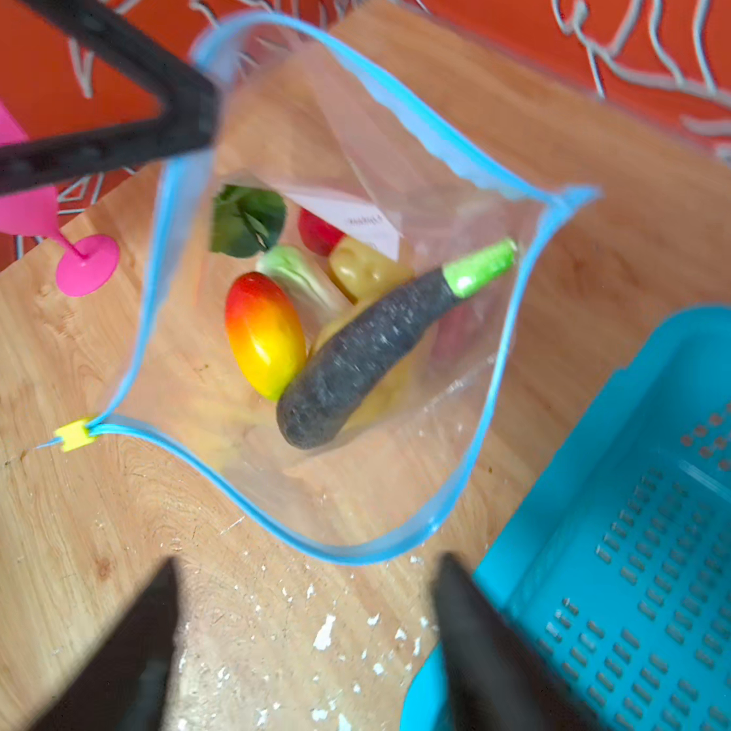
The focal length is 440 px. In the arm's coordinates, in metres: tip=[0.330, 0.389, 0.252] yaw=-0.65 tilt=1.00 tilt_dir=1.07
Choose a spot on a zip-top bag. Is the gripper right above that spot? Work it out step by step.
Zip-top bag: at (375, 510)
Spot straight below the gripper: (383, 586)
Error right in the image ≈ -0.002 m
Error up in the image ≈ 0.045 m
Image right, in the arm's axes = (cos(yaw), sin(yaw)) = (cos(-0.65), sin(-0.65)) = (0.796, -0.605)
Image up, in the arm's axes = (-sin(yaw), cos(yaw)) = (0.605, 0.796)
Move = error right × image right + error up × image up = -0.002 × (0.796, -0.605) + 0.045 × (0.605, 0.796) = (0.026, 0.037) m
New position = tip + move = (0.330, 0.389) + (0.026, 0.037) = (0.356, 0.426) m
Length of the move = √(0.026² + 0.037²) = 0.045 m
Lined up (within 0.02 m)? 0.045 ≥ 0.02, so no
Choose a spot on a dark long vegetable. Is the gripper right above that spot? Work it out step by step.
Dark long vegetable: at (365, 347)
Spot straight below the gripper: (383, 586)
Error right in the image ≈ 0.011 m, ignoring height (the point only appears left of the landing spot because of the viewpoint)
Error up in the image ≈ 0.086 m
Image right, in the arm's axes = (cos(yaw), sin(yaw)) = (cos(-0.65), sin(-0.65)) = (0.796, -0.605)
Image up, in the arm's axes = (-sin(yaw), cos(yaw)) = (0.605, 0.796)
Move = error right × image right + error up × image up = 0.011 × (0.796, -0.605) + 0.086 × (0.605, 0.796) = (0.061, 0.062) m
New position = tip + move = (0.330, 0.389) + (0.061, 0.062) = (0.391, 0.451) m
Length of the move = √(0.061² + 0.062²) = 0.087 m
Lined up (within 0.02 m)? 0.087 ≥ 0.02, so no
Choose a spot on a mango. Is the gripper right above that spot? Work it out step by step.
Mango: at (266, 334)
Spot straight below the gripper: (383, 586)
Error right in the image ≈ -0.052 m
Error up in the image ≈ 0.126 m
Image right, in the arm's axes = (cos(yaw), sin(yaw)) = (cos(-0.65), sin(-0.65)) = (0.796, -0.605)
Image up, in the arm's axes = (-sin(yaw), cos(yaw)) = (0.605, 0.796)
Move = error right × image right + error up × image up = -0.052 × (0.796, -0.605) + 0.126 × (0.605, 0.796) = (0.035, 0.132) m
New position = tip + move = (0.330, 0.389) + (0.035, 0.132) = (0.365, 0.521) m
Length of the move = √(0.035² + 0.132²) = 0.137 m
Lined up (within 0.02 m)? 0.137 ≥ 0.02, so no
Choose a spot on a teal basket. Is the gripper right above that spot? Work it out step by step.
Teal basket: at (715, 490)
Spot straight below the gripper: (383, 586)
Error right in the image ≈ 0.213 m
Error up in the image ≈ 0.049 m
Image right, in the arm's axes = (cos(yaw), sin(yaw)) = (cos(-0.65), sin(-0.65)) = (0.796, -0.605)
Image up, in the arm's axes = (-sin(yaw), cos(yaw)) = (0.605, 0.796)
Move = error right × image right + error up × image up = 0.213 × (0.796, -0.605) + 0.049 × (0.605, 0.796) = (0.199, -0.090) m
New position = tip + move = (0.330, 0.389) + (0.199, -0.090) = (0.529, 0.299) m
Length of the move = √(0.199² + (-0.090)²) = 0.218 m
Lined up (within 0.02 m)? 0.218 ≥ 0.02, so no
